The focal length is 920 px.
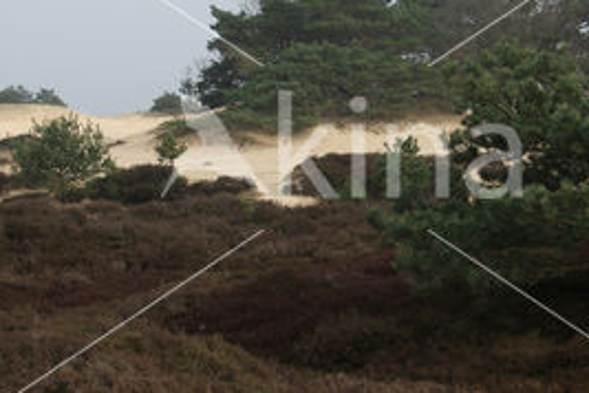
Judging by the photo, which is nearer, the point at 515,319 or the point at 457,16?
the point at 515,319

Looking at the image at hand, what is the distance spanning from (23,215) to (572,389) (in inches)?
631

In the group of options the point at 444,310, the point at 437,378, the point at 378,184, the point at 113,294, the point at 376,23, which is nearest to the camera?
the point at 437,378

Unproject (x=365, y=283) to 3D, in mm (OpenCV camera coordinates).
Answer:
(1197, 1452, 15532)

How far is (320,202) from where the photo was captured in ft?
88.0

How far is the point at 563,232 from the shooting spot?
37.3ft

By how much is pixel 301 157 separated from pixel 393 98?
6.49 meters

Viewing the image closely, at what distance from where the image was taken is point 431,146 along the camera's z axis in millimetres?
35391

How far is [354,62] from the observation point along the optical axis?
3932cm

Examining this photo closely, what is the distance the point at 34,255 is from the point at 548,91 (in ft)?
39.6

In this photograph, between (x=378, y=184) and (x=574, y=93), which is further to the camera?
(x=378, y=184)

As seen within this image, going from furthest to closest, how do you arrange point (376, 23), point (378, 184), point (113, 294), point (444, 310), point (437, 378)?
point (376, 23), point (378, 184), point (113, 294), point (444, 310), point (437, 378)

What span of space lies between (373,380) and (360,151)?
2373cm

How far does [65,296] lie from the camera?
16765 millimetres

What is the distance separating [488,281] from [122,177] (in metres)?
21.3

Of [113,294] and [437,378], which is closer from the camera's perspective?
[437,378]

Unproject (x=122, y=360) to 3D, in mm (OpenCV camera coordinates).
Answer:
(-1803, 1724, 9966)

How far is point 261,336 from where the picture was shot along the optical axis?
13.7 m

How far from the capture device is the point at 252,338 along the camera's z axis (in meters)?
13.7

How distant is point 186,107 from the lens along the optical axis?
167 ft

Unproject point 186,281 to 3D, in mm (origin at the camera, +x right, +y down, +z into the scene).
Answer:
(-2049, 1611, 17928)

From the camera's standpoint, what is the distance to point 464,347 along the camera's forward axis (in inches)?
474

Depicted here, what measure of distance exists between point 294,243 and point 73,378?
11860 millimetres
